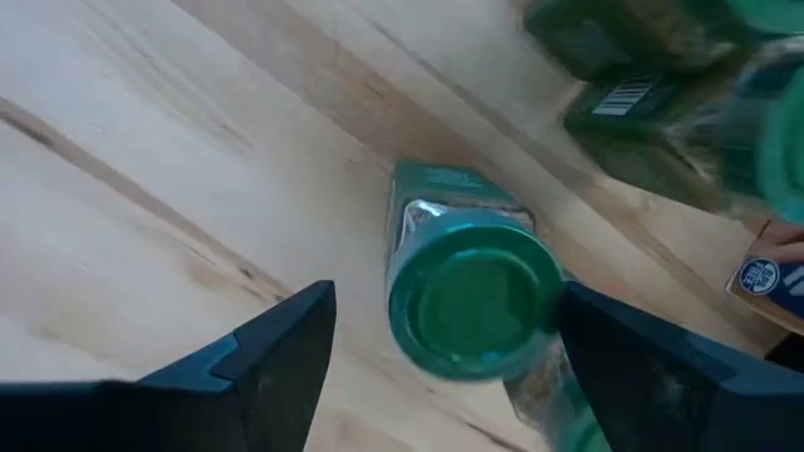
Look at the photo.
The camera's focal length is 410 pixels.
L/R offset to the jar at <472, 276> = Right 5 mm.
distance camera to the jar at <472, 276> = 98 mm.
